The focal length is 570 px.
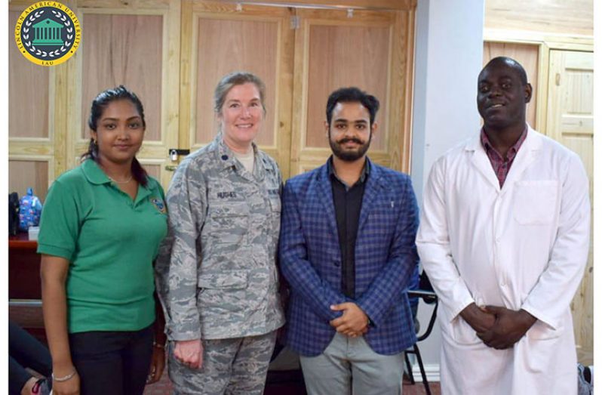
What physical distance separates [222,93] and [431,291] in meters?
1.49

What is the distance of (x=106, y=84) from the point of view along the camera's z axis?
416 cm

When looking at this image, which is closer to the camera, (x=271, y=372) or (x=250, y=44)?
(x=271, y=372)

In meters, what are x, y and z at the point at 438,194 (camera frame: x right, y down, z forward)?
(0.46, -0.01, 1.89)

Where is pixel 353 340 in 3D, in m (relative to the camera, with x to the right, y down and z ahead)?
(0.18, 0.49, 1.93)

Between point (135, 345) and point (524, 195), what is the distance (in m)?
1.27

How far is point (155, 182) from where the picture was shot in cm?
188

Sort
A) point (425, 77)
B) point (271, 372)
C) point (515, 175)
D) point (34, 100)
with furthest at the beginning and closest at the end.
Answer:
point (34, 100) > point (425, 77) > point (271, 372) > point (515, 175)

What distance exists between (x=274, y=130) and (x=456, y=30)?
1.62 metres

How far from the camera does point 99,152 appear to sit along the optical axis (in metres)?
1.76

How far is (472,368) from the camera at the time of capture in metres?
1.80

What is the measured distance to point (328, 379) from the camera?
195cm

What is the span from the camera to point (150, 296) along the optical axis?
1799 mm

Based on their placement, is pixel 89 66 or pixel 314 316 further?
pixel 89 66

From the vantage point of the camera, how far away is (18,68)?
4.09m

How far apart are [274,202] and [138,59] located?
2640mm

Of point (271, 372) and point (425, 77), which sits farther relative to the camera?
point (425, 77)

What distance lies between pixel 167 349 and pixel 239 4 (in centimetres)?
293

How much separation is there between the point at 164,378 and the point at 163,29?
2430mm

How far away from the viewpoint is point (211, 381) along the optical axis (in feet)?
6.12

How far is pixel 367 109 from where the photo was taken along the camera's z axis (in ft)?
6.56

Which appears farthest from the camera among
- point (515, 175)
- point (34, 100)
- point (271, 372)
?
point (34, 100)

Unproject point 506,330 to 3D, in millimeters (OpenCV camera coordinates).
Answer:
(613, 396, 1696)
